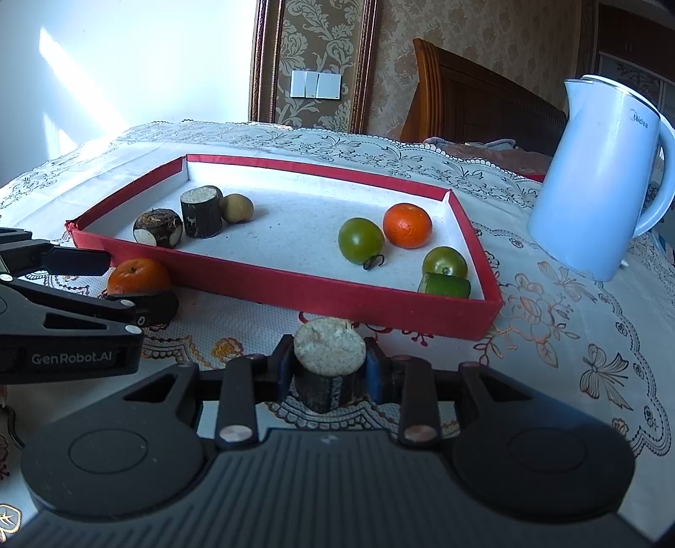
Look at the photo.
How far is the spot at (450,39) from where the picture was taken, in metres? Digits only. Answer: 1.039
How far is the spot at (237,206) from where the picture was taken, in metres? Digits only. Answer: 0.265
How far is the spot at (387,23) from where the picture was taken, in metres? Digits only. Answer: 0.889
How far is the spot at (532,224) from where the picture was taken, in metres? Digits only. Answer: 0.341
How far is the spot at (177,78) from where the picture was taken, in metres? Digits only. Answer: 0.732
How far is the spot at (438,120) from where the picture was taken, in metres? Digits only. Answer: 1.083
